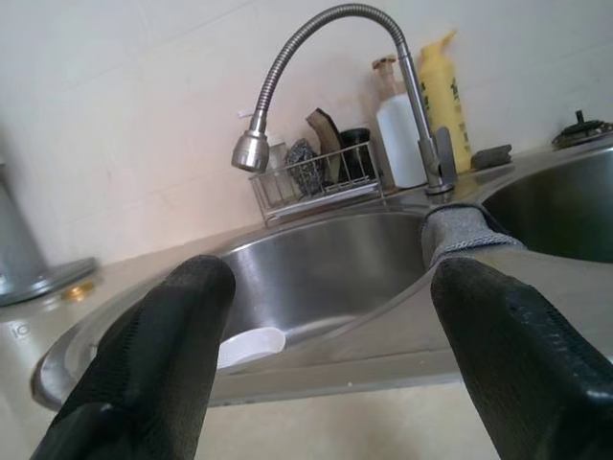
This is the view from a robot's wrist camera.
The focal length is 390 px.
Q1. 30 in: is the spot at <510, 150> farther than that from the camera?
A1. No.

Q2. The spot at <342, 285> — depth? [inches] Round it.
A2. Maybe 22 in.

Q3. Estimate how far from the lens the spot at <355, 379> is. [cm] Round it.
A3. I'd say 18 cm.

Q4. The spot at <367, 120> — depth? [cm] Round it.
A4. Roughly 61 cm from the viewpoint.

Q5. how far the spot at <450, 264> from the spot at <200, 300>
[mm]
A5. It's about 61 mm.

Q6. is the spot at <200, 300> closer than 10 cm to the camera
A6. Yes.

